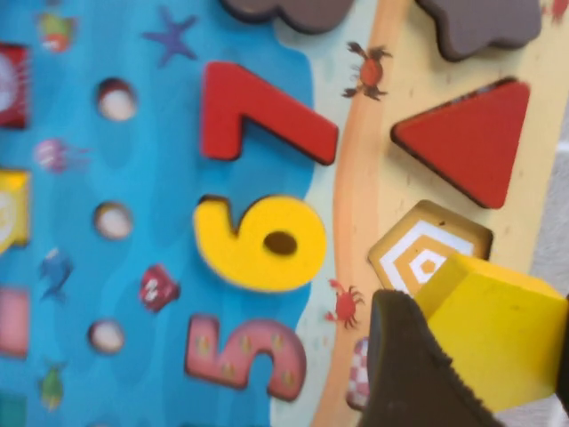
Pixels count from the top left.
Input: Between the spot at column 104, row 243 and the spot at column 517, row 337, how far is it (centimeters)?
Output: ~13 cm
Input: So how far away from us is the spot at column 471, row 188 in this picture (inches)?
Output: ~6 in
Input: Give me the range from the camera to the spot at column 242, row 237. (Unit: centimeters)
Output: ~17 cm
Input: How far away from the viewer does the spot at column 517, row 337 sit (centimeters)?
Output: ~12 cm
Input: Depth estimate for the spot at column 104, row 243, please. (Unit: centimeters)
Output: ~18 cm
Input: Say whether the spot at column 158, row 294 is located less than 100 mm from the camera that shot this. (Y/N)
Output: N
